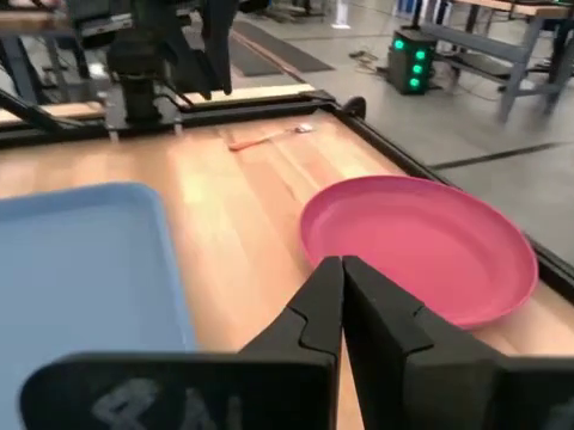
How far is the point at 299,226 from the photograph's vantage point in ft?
1.439

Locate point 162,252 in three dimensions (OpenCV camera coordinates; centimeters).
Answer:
(-13.1, 4.0, 41.4)

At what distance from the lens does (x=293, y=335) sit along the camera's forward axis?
64 mm

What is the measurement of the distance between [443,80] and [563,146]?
4.669 ft

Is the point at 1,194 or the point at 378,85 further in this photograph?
the point at 378,85

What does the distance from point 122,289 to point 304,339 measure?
37.0 cm

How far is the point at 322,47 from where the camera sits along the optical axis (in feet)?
15.652

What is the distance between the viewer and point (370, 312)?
0.076 metres

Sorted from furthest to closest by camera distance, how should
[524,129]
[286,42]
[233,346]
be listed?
1. [286,42]
2. [524,129]
3. [233,346]

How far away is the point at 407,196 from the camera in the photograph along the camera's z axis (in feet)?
1.720

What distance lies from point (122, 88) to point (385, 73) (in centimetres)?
368.9

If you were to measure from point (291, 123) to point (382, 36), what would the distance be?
189.99 inches

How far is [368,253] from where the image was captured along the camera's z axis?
0.442 metres

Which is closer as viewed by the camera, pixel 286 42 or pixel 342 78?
pixel 342 78

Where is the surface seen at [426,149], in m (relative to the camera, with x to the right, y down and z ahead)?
(0.921, -0.430, 2.522)

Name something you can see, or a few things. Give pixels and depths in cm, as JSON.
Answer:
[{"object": "fork", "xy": [270, 135], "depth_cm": 70.5}]

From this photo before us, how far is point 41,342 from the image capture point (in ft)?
1.106

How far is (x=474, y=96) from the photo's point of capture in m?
3.429
